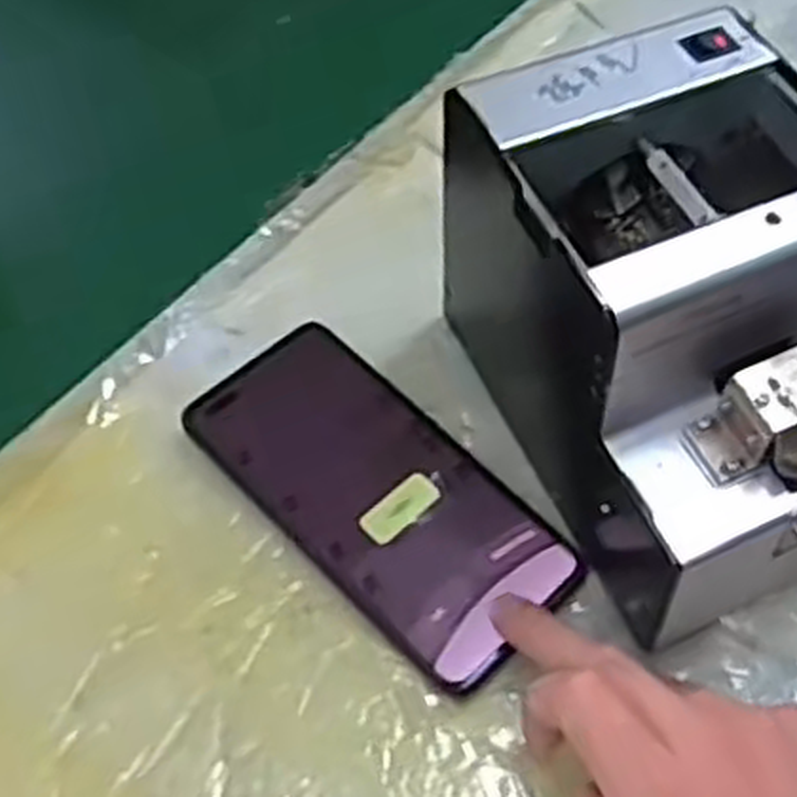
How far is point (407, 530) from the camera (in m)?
0.429
